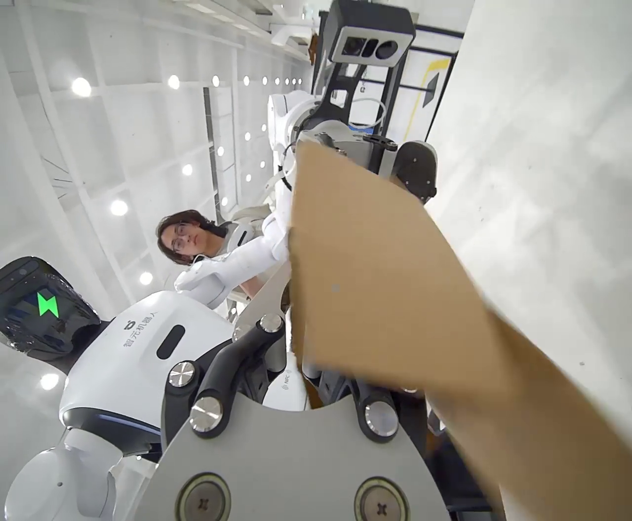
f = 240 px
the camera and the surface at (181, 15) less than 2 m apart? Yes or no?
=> No
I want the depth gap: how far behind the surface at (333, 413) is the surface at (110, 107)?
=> About 2.80 m
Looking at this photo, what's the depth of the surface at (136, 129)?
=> About 3.25 m
